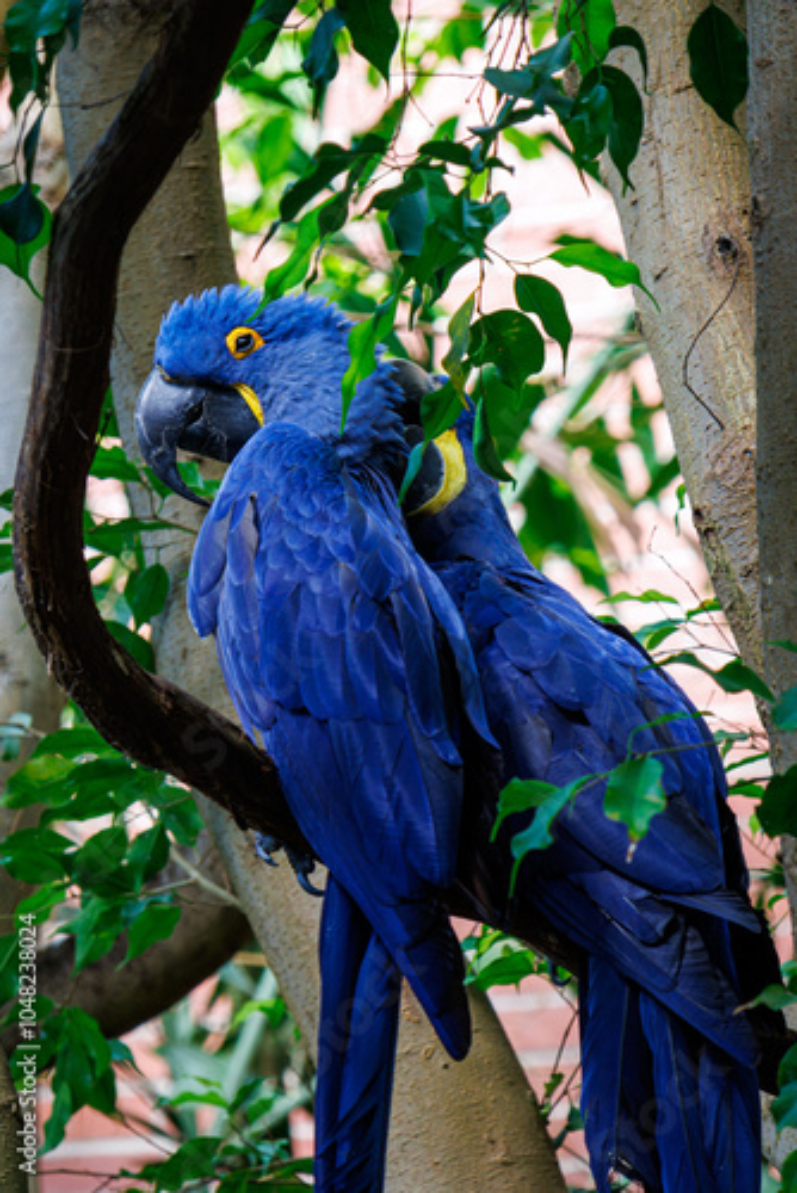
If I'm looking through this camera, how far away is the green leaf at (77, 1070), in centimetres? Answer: 119.2 centimetres
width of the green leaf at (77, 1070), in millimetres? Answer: 33 millimetres
